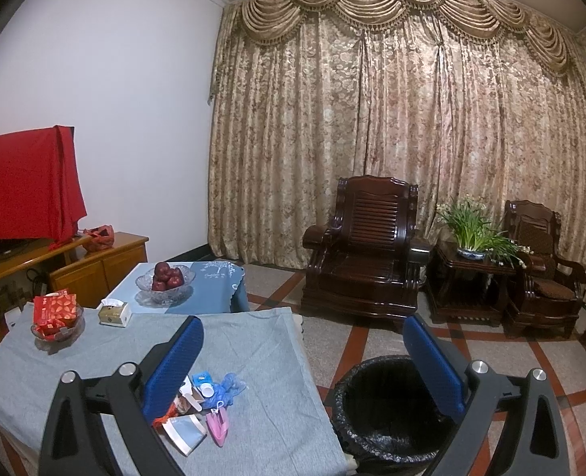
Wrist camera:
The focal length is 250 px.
Prompt: Find the real distance, not the image one, between the potted plant @ column 470, row 229 and the point at column 477, row 346. [metres]
Response: Approximately 0.85 meters.

Prompt: Find the real distance, not the image one, between the point at column 325, row 261 and the point at column 459, row 64. [metres]
Response: Approximately 2.33 meters.

Prompt: Find the real distance, not the image one, between the point at column 409, row 430 and the point at column 293, row 87. [metres]
Response: Approximately 2.80 meters.

Prompt: Find the real distance, not the image one, between the point at column 243, row 202 and the point at column 352, row 363. [metres]
Response: Approximately 2.01 meters.

Prompt: i need the depth for the potted plant @ column 470, row 229
[metres]
Response: Depth: 1.46 meters.

Prompt: how far behind the point at column 409, row 430, depth-wise, is the point at column 477, row 346, in metres?
Response: Around 0.71 meters deeper.

